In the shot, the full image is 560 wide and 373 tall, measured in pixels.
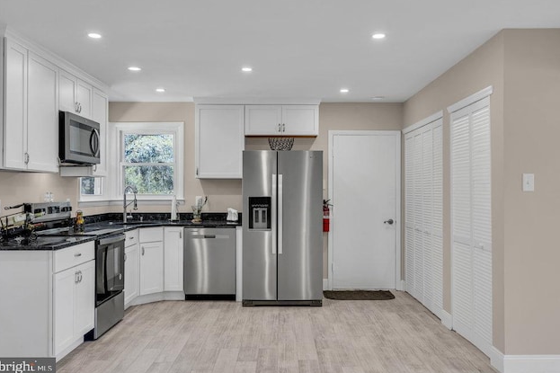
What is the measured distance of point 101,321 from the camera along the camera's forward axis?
3863 millimetres

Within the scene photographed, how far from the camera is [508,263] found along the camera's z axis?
3.08 meters

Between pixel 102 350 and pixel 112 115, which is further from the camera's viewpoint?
pixel 112 115

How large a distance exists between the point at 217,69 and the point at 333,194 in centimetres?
237

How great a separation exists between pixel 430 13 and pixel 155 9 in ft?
5.91

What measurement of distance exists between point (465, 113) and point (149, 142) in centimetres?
389

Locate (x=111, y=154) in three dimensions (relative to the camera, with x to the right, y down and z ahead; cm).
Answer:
(-221, -43, 577)

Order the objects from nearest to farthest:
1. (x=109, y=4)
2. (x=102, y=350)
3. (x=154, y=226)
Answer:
(x=109, y=4)
(x=102, y=350)
(x=154, y=226)

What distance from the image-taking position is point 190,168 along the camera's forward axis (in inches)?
227

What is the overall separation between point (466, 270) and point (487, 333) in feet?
1.82

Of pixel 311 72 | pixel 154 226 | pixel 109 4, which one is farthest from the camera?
pixel 154 226

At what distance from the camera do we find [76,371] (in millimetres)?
3120

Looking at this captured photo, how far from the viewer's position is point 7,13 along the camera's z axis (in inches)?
115

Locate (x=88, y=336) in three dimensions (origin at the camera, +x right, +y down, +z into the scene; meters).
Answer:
(-1.65, 1.29, 3.78)

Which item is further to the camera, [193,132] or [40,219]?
[193,132]

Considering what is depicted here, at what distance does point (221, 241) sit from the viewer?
512 cm

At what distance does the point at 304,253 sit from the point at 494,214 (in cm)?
229

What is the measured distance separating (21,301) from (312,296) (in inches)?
116

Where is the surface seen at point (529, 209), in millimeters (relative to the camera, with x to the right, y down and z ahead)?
(1760, 165, 3083)

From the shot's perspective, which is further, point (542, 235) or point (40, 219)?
point (40, 219)

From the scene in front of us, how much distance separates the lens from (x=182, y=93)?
17.2 ft

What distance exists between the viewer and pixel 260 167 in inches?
198

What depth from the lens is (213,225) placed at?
514cm
